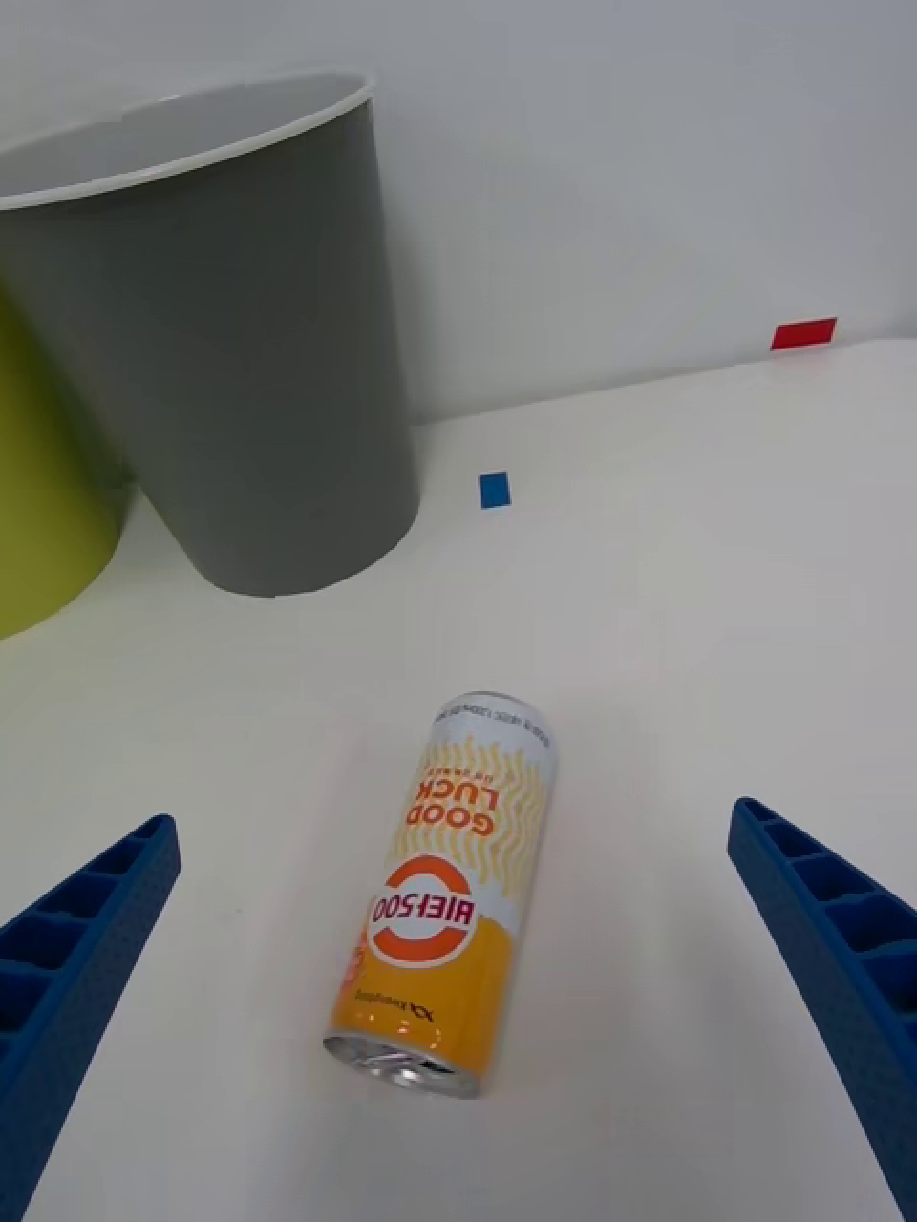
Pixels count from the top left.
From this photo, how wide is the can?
2.0 inches.
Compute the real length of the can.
5.5 inches.
